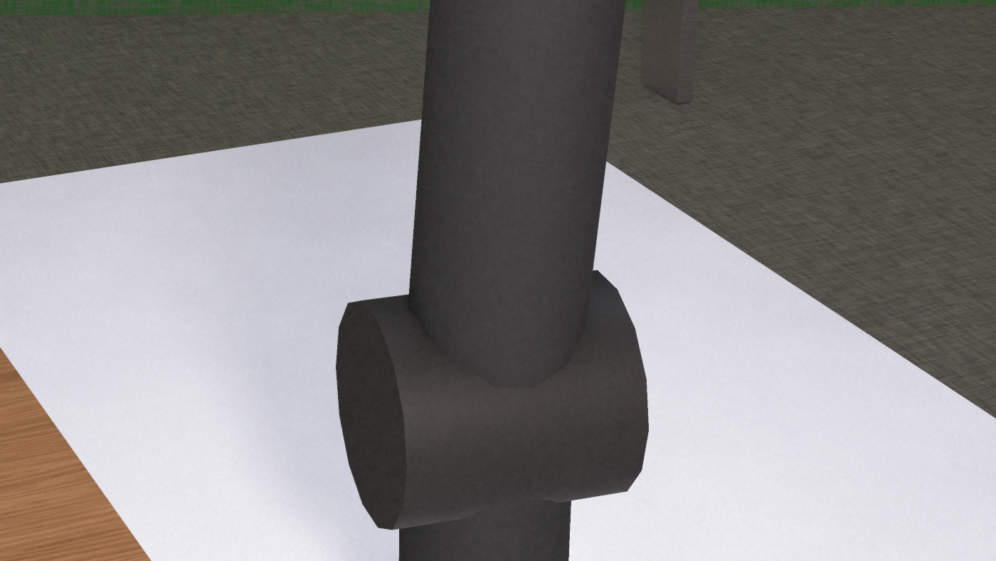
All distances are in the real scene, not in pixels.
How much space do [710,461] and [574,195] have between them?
12.18 inches

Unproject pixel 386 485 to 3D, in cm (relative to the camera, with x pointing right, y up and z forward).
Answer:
(-3.1, -5.6, 64.1)

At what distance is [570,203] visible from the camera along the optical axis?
0.603 meters

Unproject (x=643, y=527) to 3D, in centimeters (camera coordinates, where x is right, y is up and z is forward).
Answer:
(5.3, -8.9, 84.4)

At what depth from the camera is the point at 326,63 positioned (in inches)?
163.76

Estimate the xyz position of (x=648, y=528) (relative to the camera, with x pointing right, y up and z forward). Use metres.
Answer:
(0.054, -0.090, 0.844)

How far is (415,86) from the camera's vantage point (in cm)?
405.5

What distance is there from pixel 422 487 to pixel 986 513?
1.014ft

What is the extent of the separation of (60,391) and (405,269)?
185 millimetres

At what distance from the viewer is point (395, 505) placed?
63.6cm

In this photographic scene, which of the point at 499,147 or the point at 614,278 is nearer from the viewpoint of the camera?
the point at 499,147

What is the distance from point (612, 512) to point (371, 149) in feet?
1.262

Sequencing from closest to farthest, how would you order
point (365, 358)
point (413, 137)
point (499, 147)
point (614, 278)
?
point (499, 147)
point (365, 358)
point (614, 278)
point (413, 137)

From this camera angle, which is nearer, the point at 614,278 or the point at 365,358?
the point at 365,358

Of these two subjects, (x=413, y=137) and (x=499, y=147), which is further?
(x=413, y=137)

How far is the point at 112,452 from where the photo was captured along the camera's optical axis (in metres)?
0.887

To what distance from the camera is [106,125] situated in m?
3.839

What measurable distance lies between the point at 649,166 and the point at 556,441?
3.110m

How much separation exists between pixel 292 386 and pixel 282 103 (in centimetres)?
304.9

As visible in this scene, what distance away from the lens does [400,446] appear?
624mm

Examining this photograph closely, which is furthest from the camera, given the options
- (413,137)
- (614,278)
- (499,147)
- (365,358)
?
(413,137)

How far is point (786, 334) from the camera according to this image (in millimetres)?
998

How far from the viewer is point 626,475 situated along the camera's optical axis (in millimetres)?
652
